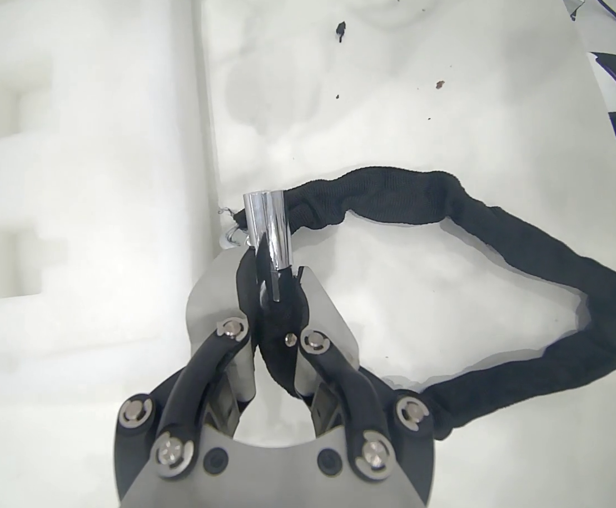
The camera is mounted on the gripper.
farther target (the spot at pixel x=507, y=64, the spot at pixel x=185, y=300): spot at pixel x=507, y=64
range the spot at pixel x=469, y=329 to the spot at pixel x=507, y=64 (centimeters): 18
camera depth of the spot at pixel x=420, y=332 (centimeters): 17
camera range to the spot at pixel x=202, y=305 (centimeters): 9
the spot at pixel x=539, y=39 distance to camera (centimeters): 20
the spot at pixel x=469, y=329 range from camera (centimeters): 17
